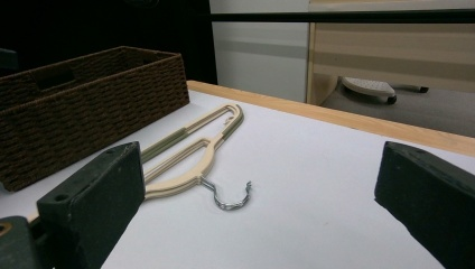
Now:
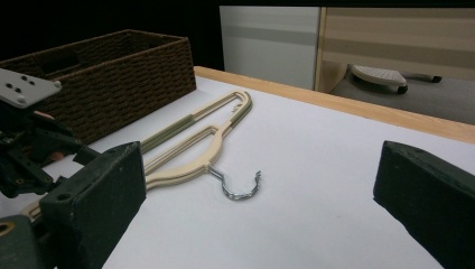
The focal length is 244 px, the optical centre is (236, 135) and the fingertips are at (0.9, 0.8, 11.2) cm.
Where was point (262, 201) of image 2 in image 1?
[253, 210]
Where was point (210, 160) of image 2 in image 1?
[202, 172]
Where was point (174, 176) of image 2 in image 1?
[167, 188]
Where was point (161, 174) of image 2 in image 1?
[155, 186]
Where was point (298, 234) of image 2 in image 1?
[288, 241]
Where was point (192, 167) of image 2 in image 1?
[185, 179]
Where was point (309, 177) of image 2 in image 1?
[299, 186]
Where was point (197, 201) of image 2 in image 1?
[189, 212]
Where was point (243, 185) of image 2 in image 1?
[234, 195]
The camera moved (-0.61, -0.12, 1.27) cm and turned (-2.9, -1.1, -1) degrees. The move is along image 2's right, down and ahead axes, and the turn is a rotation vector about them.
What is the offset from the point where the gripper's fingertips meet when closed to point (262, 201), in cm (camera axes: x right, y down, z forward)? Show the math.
Match in image 1: (253, 210)
Lens distortion: small
Without the rotation = (253, 210) rotated by (2.9, 1.1, 1) degrees = (256, 197)
Disparity in x = 256 − 262 = -6 px, too small to triangulate
Depth ≈ 29.7 cm
Right of the camera = (x − centre x) × depth / focal length = (262 − 236) × 29.7 / 244 = 3.2 cm
Down from the camera = (y − centre y) × depth / focal length = (201 − 135) × 29.7 / 244 = 8.0 cm
Offset = (right, down, depth) − fingertips = (3.2, 8.0, 29.7) − (0.9, 0.8, 11.2) = (2.3, 7.2, 18.5) cm
Between the fingers? no
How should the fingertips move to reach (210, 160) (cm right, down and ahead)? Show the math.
Match in image 1: (202, 172)
Lens distortion: small
Without the rotation = (202, 172) rotated by (2.9, 1.1, 1) degrees = (206, 159)
Disparity in x = 206 − 210 = -4 px, too small to triangulate
Depth ≈ 35.7 cm
Right of the camera ≈ -3.9 cm
Down from the camera ≈ 3.8 cm
Offset = (right, down, depth) − fingertips = (-3.9, 3.8, 35.7) − (0.9, 0.8, 11.2) = (-4.8, 3.0, 24.5) cm
Between the fingers? no
